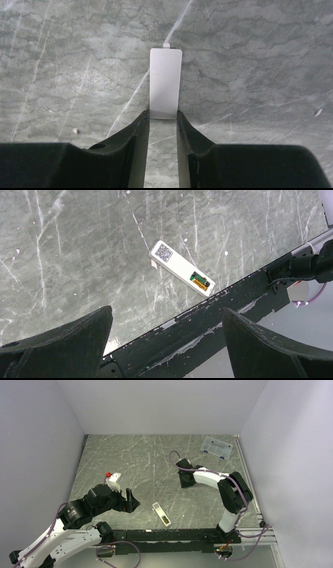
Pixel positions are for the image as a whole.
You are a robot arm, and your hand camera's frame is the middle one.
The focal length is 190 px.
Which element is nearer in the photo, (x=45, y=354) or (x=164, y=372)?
(x=45, y=354)

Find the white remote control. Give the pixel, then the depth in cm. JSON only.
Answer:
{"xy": [178, 266], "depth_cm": 36.9}

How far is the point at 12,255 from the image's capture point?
292mm

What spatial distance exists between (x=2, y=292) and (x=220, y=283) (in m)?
0.390

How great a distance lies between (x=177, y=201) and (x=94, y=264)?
211 millimetres

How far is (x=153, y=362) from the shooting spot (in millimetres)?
361

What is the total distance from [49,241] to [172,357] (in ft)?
0.976

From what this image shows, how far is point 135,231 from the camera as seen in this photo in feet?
1.186

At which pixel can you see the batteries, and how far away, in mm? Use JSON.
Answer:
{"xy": [200, 280], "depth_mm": 386}

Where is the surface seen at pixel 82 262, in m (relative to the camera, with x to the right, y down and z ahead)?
(-0.140, -0.035, 0.327)

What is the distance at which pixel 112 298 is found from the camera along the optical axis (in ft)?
1.122

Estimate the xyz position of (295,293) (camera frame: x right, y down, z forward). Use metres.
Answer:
(0.363, 0.027, 0.518)

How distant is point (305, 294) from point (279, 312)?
4.85 inches

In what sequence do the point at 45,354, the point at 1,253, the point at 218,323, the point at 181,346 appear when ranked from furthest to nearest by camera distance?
the point at 218,323
the point at 181,346
the point at 1,253
the point at 45,354

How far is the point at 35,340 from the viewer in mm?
84

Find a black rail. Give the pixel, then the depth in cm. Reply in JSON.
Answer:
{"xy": [208, 318], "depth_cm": 41.3}

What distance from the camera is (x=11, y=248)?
0.292 metres

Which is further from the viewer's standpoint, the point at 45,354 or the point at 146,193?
the point at 146,193

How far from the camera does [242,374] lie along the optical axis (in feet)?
0.330

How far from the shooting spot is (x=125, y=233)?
354mm
